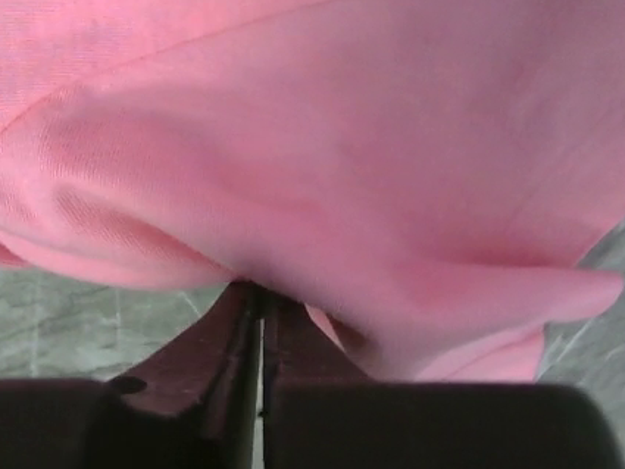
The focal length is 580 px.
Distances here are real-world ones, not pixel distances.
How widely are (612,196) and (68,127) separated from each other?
130 millimetres

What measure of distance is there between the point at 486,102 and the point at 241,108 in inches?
2.12

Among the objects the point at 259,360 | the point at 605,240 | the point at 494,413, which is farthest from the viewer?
the point at 605,240

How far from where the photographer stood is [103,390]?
3.5cm

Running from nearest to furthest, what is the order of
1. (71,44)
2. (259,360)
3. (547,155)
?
1. (259,360)
2. (71,44)
3. (547,155)

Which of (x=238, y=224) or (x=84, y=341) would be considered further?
(x=84, y=341)

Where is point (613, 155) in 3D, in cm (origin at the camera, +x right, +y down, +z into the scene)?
(7.2, -1.9, 14.0)

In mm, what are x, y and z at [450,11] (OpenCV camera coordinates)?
(28, -45, 115)

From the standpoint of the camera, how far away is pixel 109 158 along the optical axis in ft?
0.369

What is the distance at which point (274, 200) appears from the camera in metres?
0.126

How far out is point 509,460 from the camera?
0.105ft

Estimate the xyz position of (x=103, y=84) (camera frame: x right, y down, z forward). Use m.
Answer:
(-0.042, -0.030, 0.113)

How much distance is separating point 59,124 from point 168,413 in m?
0.089

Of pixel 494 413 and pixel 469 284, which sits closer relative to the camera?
pixel 494 413

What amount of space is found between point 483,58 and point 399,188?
3.4cm

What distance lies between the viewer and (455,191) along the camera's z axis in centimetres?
14.1

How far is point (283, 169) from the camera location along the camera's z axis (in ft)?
0.417

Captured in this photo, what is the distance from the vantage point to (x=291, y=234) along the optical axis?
0.126 m

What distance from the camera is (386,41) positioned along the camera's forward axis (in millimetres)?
117

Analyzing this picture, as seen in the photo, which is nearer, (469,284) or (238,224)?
(238,224)

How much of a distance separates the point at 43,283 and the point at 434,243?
99mm

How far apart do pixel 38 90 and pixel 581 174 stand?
12.5cm

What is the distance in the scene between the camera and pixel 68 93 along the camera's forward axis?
112 millimetres
